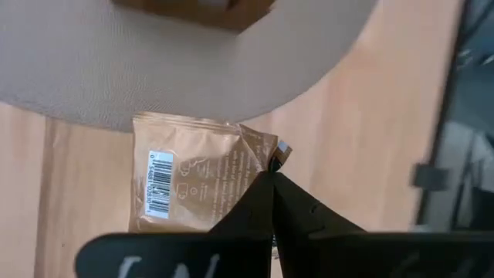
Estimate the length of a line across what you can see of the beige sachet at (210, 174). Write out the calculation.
Real size ≈ 5.0 cm
Edges: (133, 171), (254, 177)
Size in the image = √((254 − 133)² + (177 − 171)²) = 121 px
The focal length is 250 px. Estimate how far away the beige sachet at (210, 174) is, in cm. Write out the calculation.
Depth = focal length × real size ÷ size in the image = 250 × 5.0 ÷ 121 = 10.3 cm
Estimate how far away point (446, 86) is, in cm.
26.0
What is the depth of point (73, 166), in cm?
13.9
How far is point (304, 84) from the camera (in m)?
0.191
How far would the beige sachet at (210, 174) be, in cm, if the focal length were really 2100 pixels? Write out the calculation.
Depth = focal length × real size ÷ size in the image = 2100 × 5.0 ÷ 121 = 86.8 cm
